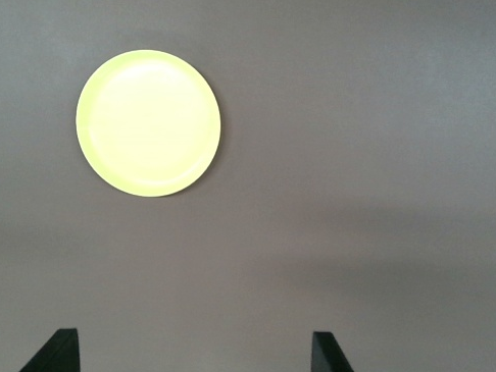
the yellow plate - width (centimetres) = 18.4
the yellow plate camera distance (centimetres) = 51.4
